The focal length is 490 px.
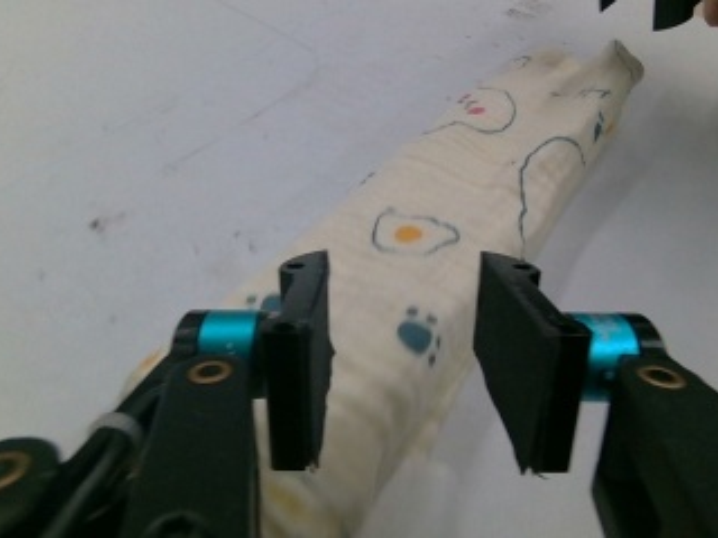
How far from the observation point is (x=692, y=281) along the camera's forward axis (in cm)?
22.2

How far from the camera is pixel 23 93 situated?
0.223 metres

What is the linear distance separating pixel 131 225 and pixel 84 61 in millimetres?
117

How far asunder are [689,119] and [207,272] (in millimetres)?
317

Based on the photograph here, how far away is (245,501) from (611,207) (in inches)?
9.70

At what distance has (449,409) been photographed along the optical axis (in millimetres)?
163

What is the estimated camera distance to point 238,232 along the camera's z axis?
194 mm

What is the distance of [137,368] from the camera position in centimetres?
15.0

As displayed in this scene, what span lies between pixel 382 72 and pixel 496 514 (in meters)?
0.236

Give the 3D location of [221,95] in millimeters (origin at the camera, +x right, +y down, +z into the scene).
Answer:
(-70, -88, 247)

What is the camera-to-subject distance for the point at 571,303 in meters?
0.201

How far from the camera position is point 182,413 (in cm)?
6.0

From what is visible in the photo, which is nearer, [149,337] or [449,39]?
[149,337]

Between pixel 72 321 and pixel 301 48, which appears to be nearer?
pixel 72 321

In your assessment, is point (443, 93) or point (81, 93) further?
point (443, 93)

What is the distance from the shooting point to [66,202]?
0.621 feet

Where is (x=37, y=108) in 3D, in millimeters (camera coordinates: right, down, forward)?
(-146, -73, 218)

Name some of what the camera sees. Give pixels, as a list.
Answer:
- cloth [443, 189]
